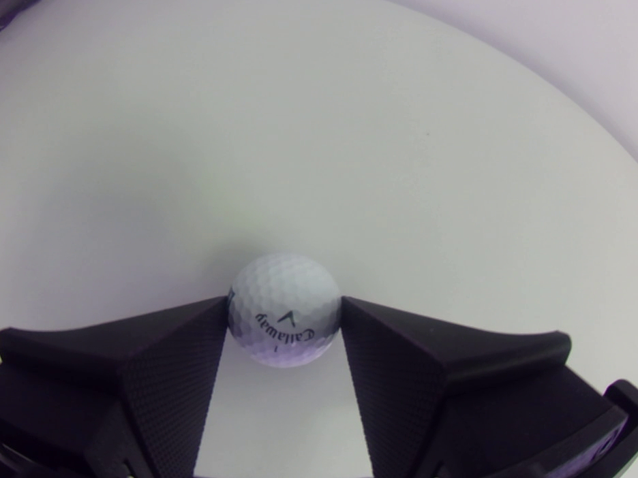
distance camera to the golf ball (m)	0.121
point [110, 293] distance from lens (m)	0.139
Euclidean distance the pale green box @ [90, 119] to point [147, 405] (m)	No pale green box in this image.
